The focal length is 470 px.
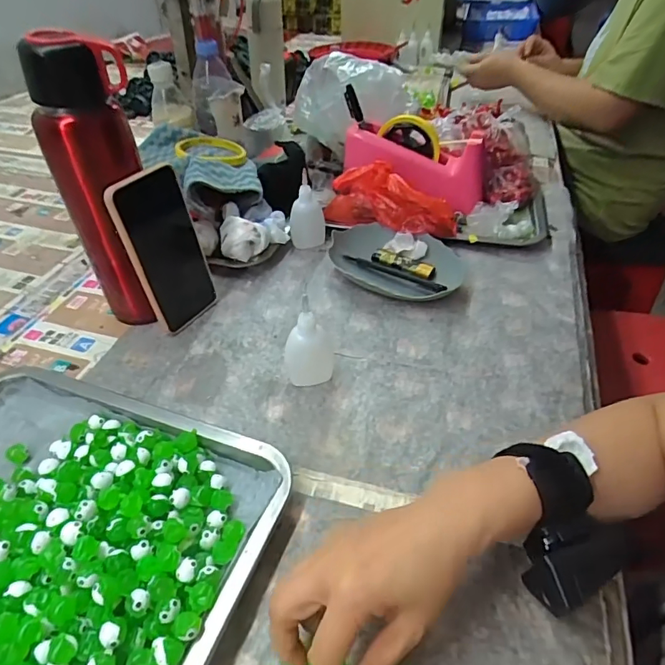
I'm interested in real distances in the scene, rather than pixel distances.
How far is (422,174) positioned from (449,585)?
0.530 meters

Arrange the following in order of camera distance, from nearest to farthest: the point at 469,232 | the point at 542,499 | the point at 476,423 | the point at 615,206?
1. the point at 542,499
2. the point at 476,423
3. the point at 469,232
4. the point at 615,206

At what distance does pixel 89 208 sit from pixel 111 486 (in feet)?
0.835

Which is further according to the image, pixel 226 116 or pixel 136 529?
pixel 226 116

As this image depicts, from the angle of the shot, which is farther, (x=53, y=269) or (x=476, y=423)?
(x=53, y=269)

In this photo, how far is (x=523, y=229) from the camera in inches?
23.64

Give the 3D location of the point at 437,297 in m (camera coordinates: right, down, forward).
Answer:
(0.115, -0.038, 0.517)

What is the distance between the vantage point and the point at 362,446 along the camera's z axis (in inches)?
15.62

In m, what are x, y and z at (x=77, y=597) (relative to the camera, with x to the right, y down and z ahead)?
(-0.157, 0.164, 0.291)

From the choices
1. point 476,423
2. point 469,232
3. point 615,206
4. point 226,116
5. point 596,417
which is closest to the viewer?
point 596,417

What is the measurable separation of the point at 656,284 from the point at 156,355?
3.660 ft

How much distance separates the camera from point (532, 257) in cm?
58.3

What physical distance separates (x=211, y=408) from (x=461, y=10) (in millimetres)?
1777

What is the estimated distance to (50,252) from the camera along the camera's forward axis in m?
0.629

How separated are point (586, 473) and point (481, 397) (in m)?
0.135

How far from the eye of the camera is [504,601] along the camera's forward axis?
30.6cm

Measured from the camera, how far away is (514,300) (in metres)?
0.524

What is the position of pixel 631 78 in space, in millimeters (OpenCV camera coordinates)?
(503, -427, 793)

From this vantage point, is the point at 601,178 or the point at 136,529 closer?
the point at 136,529

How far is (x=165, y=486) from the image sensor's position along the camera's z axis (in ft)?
1.136

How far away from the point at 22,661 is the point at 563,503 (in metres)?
0.333

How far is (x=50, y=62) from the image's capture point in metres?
0.365

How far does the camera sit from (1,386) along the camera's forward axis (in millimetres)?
437
